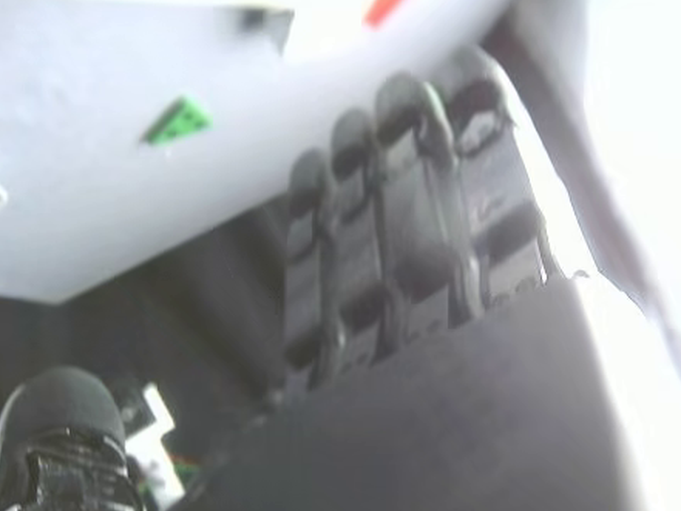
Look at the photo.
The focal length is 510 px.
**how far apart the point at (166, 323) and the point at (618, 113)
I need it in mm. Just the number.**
652

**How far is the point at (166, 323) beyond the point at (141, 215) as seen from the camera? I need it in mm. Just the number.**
205

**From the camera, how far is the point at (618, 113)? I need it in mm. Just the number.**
548

